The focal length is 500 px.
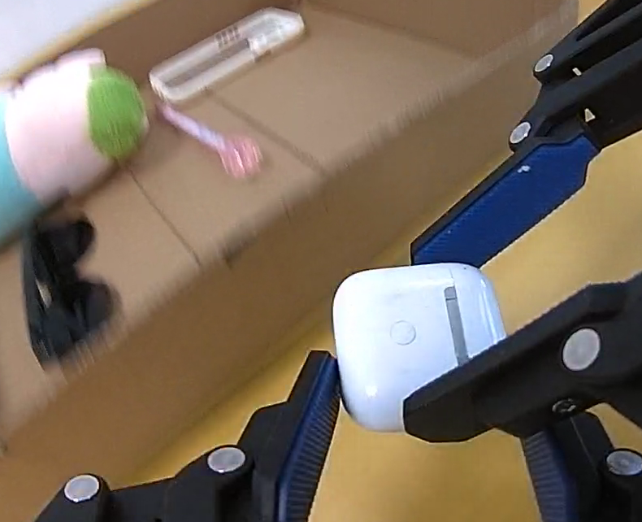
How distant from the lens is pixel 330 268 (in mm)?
210

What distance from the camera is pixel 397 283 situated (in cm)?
12.4

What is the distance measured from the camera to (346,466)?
19.3 cm

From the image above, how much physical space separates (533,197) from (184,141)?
30.2cm

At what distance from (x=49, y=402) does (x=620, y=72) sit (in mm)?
191

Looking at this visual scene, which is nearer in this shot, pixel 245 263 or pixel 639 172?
pixel 245 263

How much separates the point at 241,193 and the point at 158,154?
10.0 centimetres

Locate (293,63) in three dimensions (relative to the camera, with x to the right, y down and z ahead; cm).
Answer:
(-2.9, -17.1, 41.2)

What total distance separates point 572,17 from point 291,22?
0.924ft

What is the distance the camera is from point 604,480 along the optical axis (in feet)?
0.22

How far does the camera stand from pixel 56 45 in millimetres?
699

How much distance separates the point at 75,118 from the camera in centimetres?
29.6

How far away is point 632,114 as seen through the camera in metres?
0.11

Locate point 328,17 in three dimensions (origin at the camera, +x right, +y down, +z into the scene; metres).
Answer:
(-0.001, -0.249, 0.471)

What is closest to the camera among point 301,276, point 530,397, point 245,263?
point 530,397

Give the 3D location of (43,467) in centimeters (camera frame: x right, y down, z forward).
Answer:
(-10.6, 7.6, 15.2)

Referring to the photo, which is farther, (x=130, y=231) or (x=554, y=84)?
(x=130, y=231)

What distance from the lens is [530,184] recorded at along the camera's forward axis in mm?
121

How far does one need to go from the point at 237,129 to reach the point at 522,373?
0.32m

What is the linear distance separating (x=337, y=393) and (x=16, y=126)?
0.966 ft

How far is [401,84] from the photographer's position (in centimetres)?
35.7

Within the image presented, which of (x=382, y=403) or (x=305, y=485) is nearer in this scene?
(x=305, y=485)

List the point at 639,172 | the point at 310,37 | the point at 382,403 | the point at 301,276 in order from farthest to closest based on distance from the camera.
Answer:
the point at 310,37
the point at 639,172
the point at 301,276
the point at 382,403
